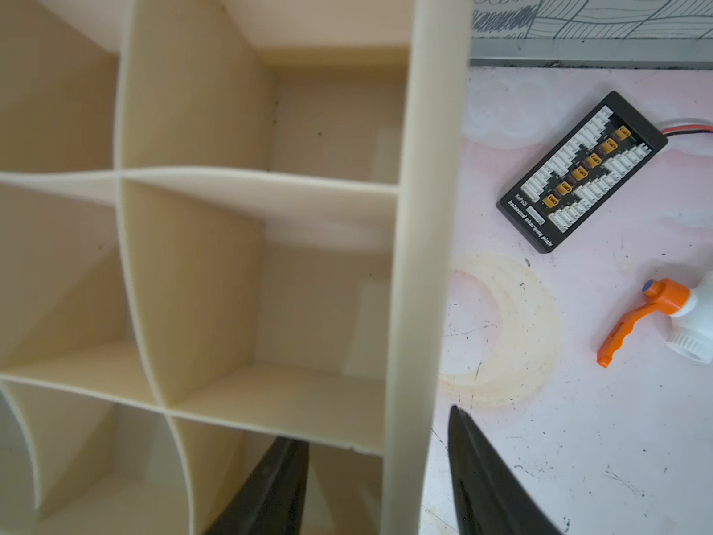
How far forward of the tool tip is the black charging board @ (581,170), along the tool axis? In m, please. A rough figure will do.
0.23 m
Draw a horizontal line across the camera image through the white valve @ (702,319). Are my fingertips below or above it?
below
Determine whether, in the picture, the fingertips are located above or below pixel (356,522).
above
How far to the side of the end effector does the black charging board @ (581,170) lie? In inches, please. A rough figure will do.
right by 8 in
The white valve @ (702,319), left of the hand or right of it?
right
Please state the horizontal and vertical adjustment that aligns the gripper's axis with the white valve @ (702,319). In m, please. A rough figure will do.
right by 0.27 m and down by 0.07 m
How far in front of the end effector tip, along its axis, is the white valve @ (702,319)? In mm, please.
146 mm
